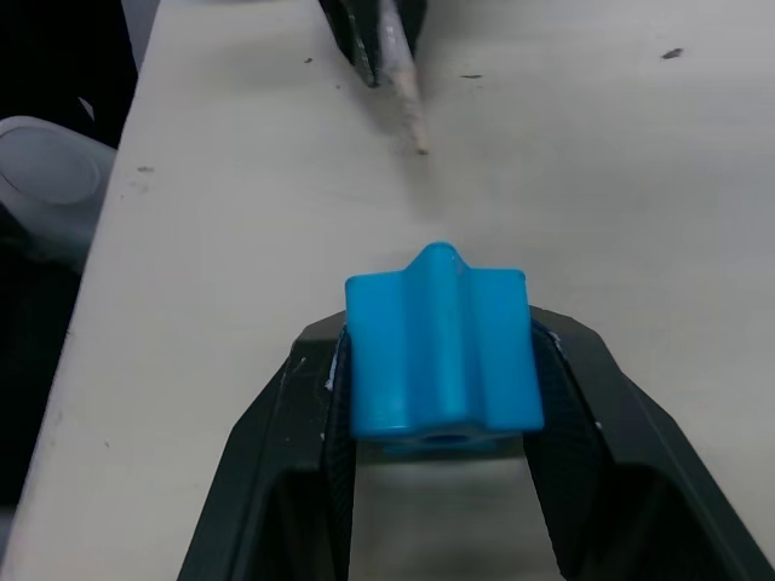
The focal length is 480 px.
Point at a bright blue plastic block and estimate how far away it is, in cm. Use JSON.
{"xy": [437, 327], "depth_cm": 7.3}
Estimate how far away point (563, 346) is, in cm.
7.3
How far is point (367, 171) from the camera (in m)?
0.126
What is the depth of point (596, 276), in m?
0.108
